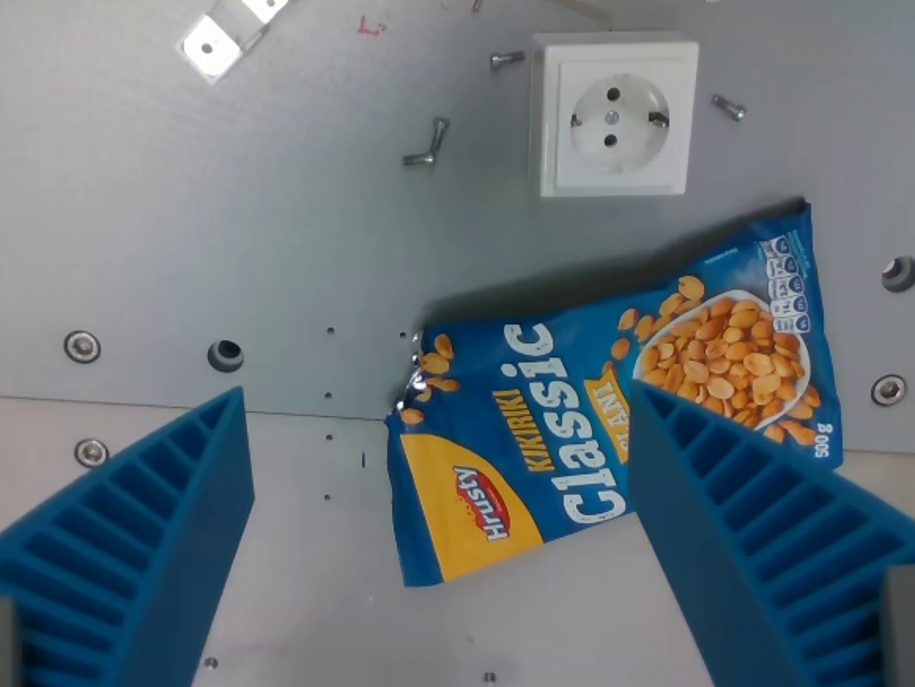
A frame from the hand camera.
How wide must the gripper open to fit around the white wall socket at pixel (611, 93)?
A) 0.037 m
B) 0.083 m
C) 0.024 m
D) 0.055 m
=> D) 0.055 m
What's the depth of the grey metal plate at pixel (122, 199) in this frame?
A) 1.270 m
B) 0.555 m
C) 0.366 m
D) 0.839 m
=> C) 0.366 m
